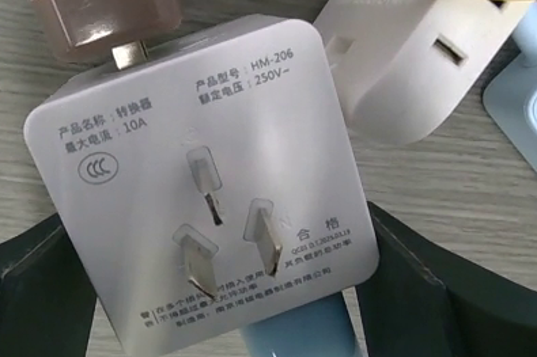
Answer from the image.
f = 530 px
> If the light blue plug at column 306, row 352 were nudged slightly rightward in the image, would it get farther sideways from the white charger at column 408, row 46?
no
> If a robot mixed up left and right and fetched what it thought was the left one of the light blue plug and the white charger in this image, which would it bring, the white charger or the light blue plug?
the white charger
